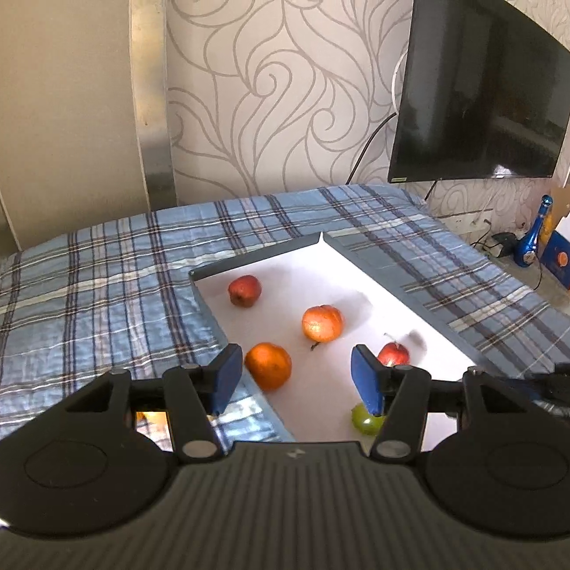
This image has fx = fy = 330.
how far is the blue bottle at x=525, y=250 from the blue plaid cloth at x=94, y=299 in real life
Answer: Looks like 138 centimeters.
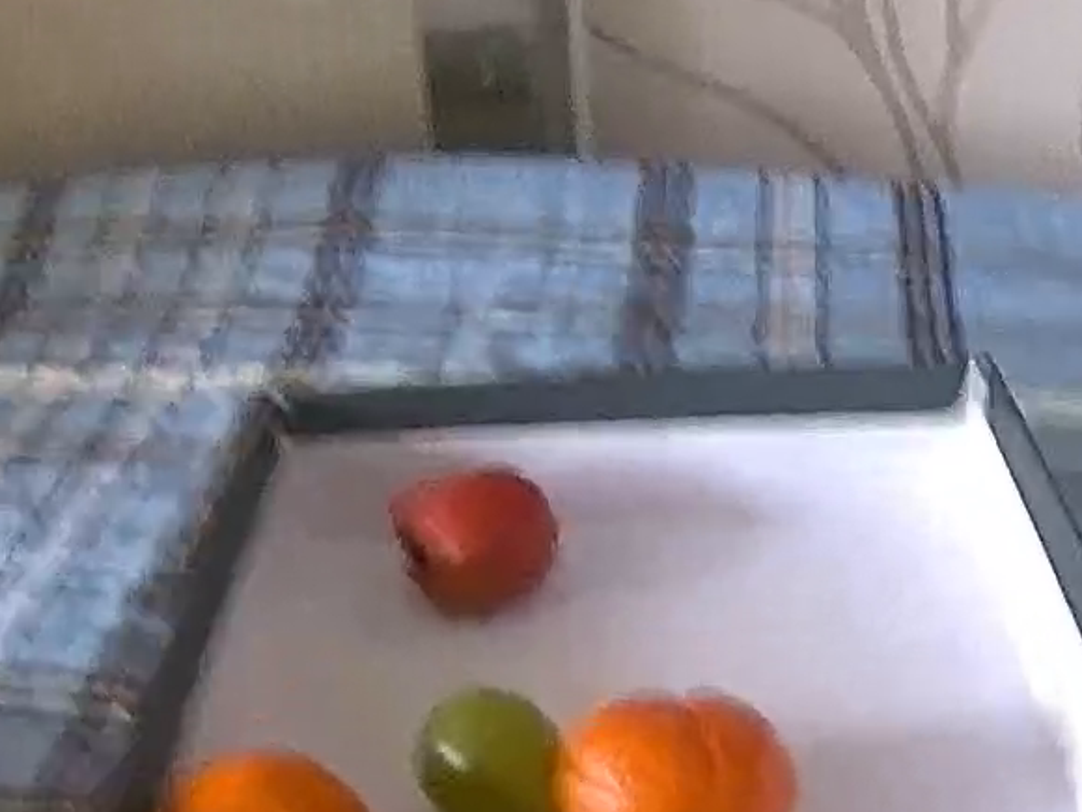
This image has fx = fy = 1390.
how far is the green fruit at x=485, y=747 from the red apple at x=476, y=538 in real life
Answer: Looks like 6 centimeters.
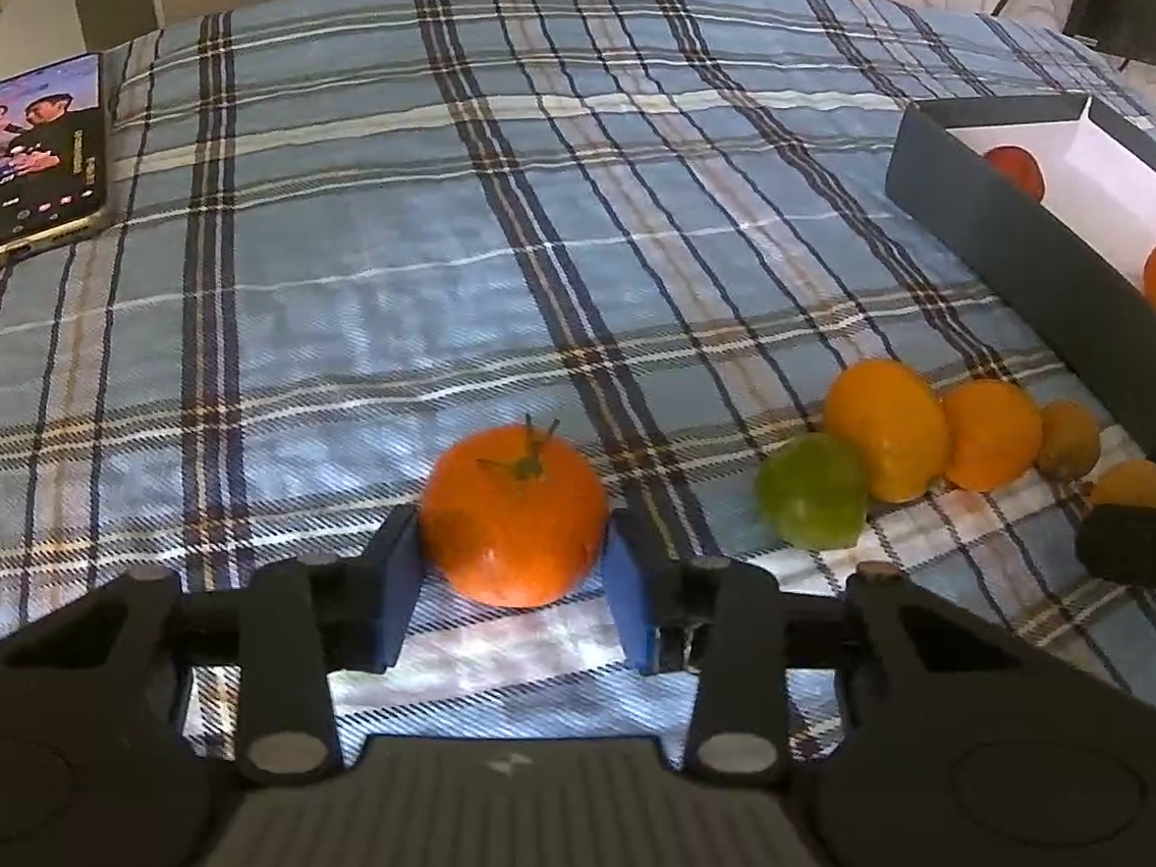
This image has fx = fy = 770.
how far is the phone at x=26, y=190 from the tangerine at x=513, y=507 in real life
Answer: Looks like 24 centimeters.
